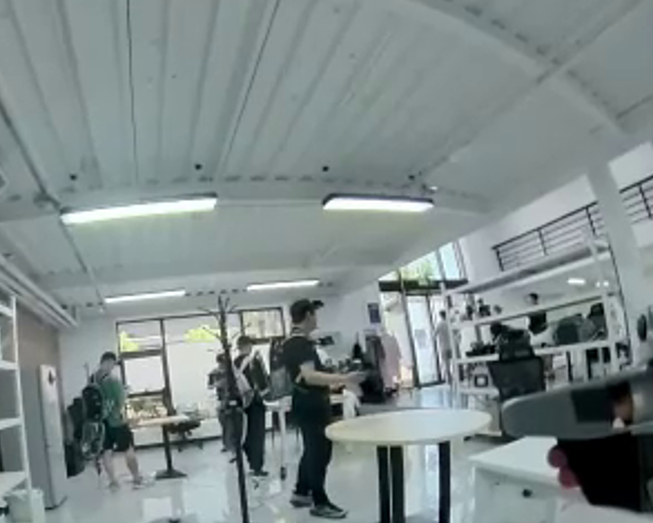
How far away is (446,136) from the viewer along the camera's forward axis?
318.4cm

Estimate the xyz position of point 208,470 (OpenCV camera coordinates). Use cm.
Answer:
(-123.0, 242.3, 327.9)

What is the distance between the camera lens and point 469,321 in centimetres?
425.9

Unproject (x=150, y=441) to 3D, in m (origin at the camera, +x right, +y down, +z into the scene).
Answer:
(-2.762, 2.942, 4.499)

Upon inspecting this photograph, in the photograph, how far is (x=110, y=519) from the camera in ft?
5.67

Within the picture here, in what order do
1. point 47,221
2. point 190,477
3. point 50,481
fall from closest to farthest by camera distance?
1. point 50,481
2. point 47,221
3. point 190,477

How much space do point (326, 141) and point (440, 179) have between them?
1599 millimetres

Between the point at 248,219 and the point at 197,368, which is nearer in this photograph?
the point at 248,219

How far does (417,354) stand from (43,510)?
5.52 meters

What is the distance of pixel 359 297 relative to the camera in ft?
18.76

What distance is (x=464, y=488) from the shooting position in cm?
245.3

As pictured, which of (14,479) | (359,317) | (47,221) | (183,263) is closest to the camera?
(14,479)

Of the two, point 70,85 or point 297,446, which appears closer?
point 70,85

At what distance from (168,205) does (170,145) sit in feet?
1.45

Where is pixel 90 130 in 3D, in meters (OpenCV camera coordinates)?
(-1.373, -0.953, 1.853)

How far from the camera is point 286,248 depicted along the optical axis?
190.25 inches

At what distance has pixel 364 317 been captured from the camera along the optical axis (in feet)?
18.48

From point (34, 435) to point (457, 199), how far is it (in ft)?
16.96

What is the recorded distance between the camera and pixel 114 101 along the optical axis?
176.5 centimetres

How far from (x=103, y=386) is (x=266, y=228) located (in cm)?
256.1

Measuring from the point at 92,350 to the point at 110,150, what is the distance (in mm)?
3278

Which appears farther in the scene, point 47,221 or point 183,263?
point 183,263

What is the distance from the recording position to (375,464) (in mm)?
3394
